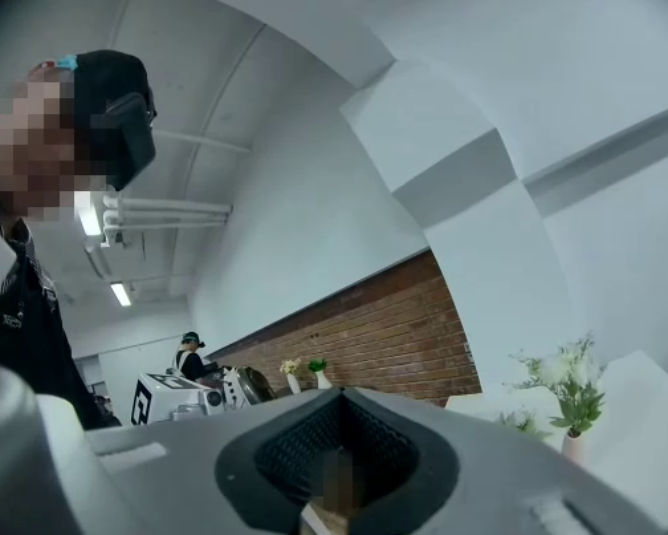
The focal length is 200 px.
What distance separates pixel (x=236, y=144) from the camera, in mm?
1719 mm

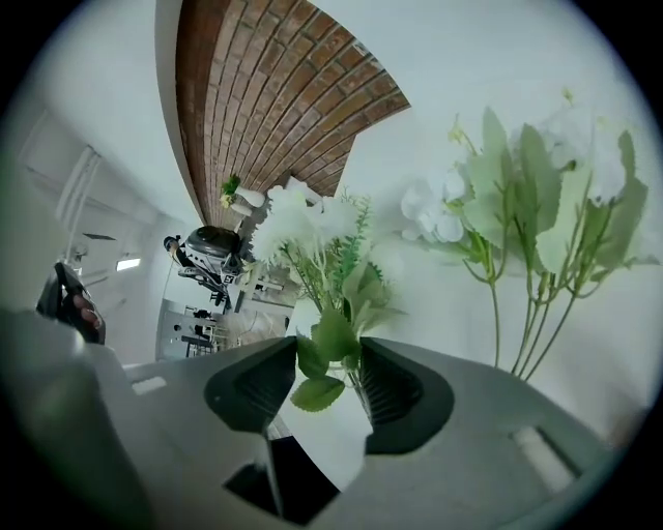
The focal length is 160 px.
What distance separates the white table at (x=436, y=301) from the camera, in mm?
120 mm

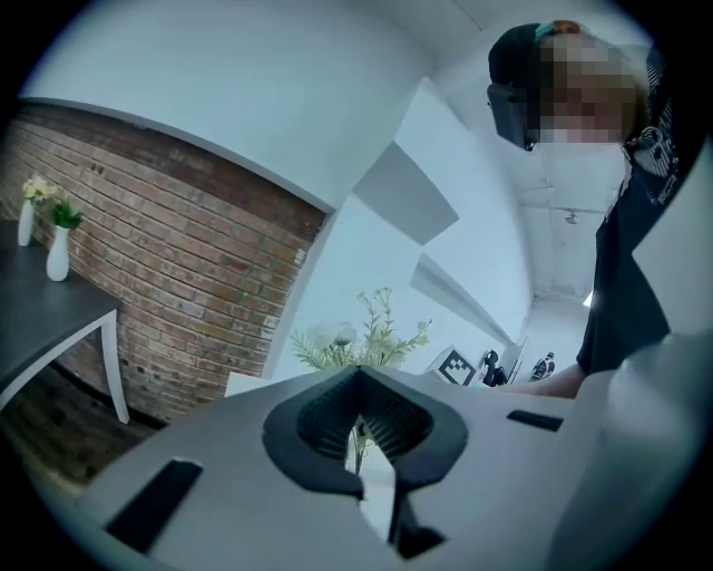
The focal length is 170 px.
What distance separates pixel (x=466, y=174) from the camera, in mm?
580 mm

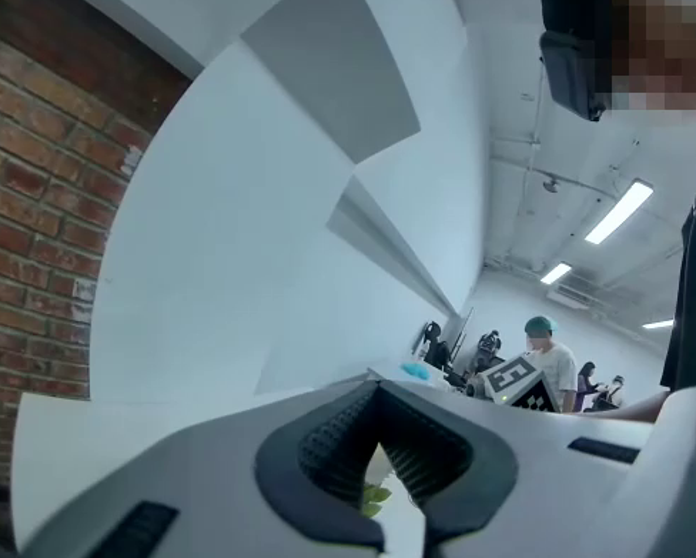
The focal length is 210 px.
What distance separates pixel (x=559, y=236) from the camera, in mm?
2331 mm

